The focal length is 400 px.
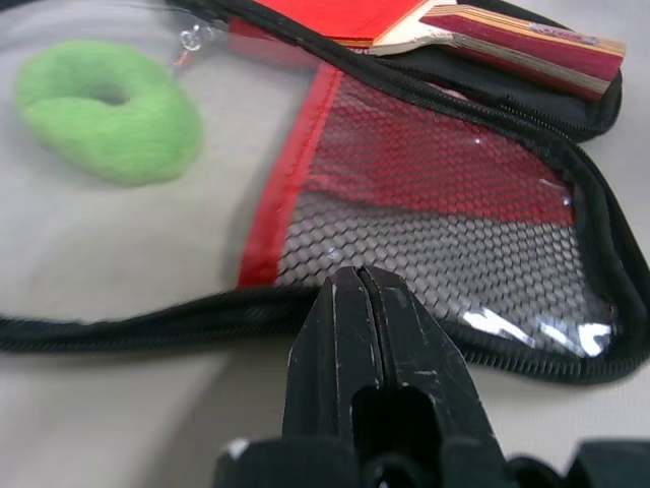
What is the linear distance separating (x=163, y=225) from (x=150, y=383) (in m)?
0.051

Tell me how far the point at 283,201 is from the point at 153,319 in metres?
0.049

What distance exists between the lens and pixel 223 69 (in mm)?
183

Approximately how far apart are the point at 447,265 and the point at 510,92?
12.4 centimetres

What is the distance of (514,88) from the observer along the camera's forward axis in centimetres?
19.5

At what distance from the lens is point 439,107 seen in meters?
0.166

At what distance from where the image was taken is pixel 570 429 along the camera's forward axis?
0.330 feet

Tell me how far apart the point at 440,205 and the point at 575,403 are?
0.069 m

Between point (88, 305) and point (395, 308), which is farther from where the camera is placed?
point (88, 305)

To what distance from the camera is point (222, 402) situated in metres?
0.095

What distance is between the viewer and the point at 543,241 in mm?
136

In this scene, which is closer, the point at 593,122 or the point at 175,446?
the point at 175,446

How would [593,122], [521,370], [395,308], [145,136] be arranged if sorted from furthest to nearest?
[593,122] → [145,136] → [521,370] → [395,308]

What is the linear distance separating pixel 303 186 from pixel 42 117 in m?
0.093

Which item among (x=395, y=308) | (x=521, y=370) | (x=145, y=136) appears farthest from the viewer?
(x=145, y=136)

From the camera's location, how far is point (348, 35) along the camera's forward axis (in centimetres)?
19.4

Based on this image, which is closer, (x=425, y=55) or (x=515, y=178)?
(x=515, y=178)

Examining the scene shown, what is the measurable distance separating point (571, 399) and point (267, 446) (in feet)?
0.302

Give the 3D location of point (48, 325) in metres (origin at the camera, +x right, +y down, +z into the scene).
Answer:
(-0.070, 0.020, 0.100)

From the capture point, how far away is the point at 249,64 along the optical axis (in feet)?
0.614

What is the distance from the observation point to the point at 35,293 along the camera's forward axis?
107 millimetres

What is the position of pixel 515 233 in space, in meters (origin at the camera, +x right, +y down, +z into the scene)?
(0.065, -0.004, 0.136)

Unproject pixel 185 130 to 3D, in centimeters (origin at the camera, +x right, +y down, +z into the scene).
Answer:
(-5.0, -4.2, 14.5)
